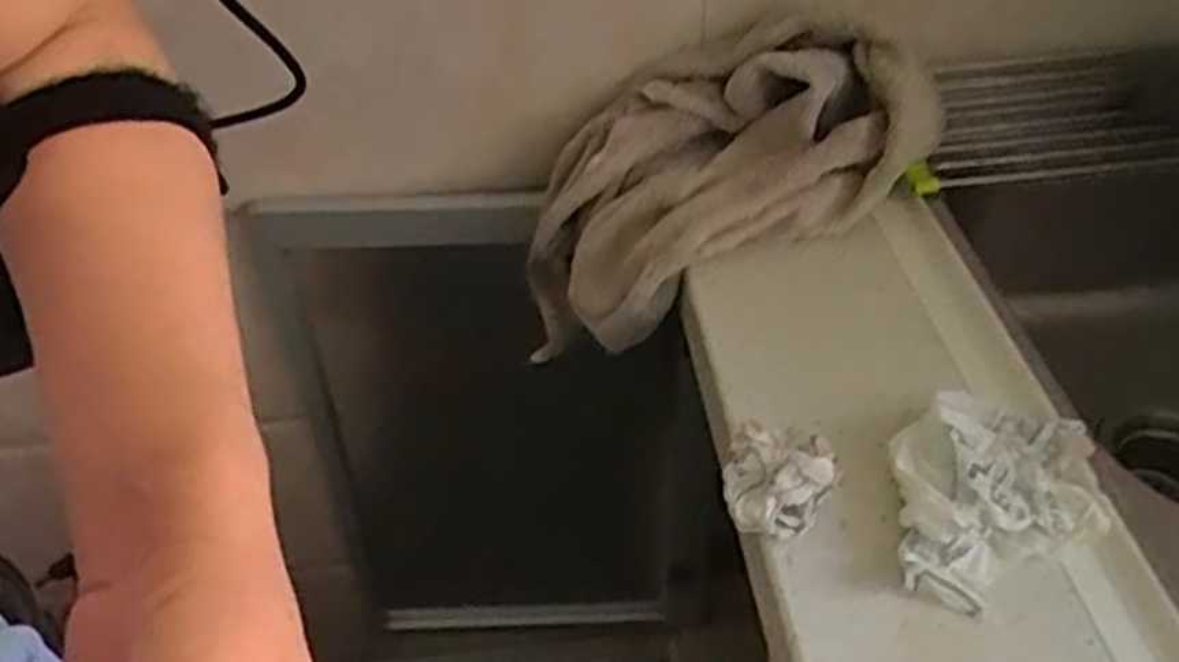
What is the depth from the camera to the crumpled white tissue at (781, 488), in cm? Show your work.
Opposite edges: (721, 476), (841, 476)
Actual size across the line of sight ~ 6.1 cm
Apparent size = 841 - 721 = 120 px
Focal length ~ 1050 px
Distance = focal length * actual size / apparent size = 1050 * 6.1 / 120 = 53.4 cm
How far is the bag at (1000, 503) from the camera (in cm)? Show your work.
Opposite edges: (976, 394), (976, 616)
Actual size across the line of sight ~ 11.0 cm
Apparent size = 616 - 394 = 222 px
Distance = focal length * actual size / apparent size = 1050 * 11.0 / 222 = 52.0 cm
